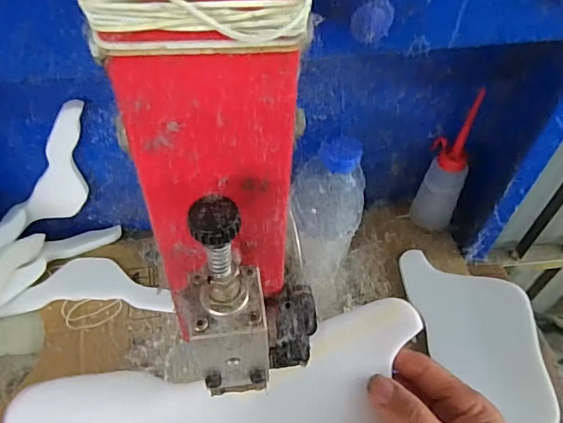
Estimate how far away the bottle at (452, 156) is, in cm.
58.0
